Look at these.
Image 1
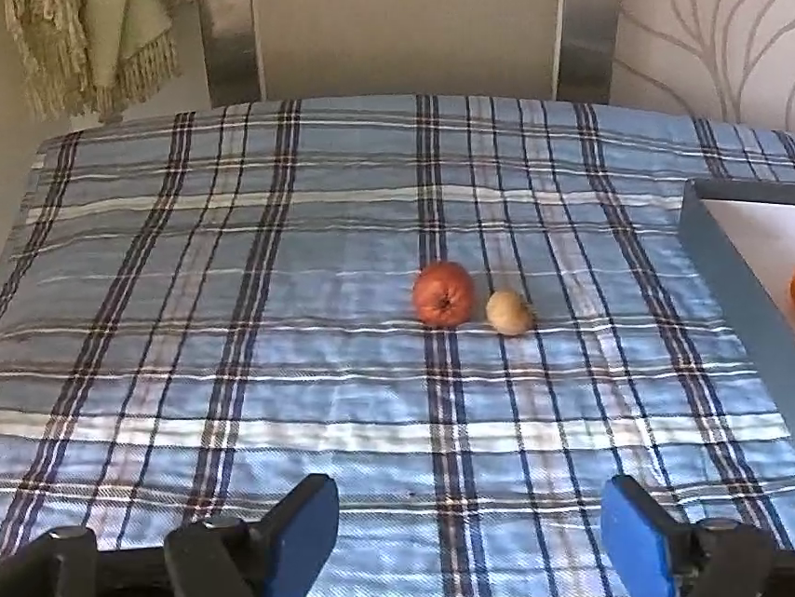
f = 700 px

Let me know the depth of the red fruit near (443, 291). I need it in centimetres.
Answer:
35.6
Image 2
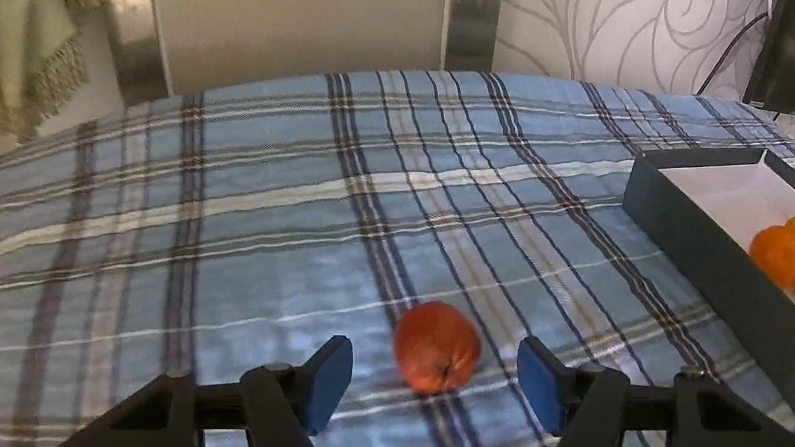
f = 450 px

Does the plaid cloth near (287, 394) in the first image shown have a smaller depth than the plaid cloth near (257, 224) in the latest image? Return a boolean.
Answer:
False
